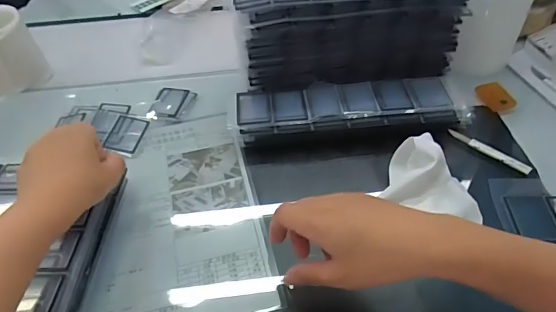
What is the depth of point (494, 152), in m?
0.49
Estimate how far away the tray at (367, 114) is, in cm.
53.0
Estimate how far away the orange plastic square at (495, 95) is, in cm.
56.9
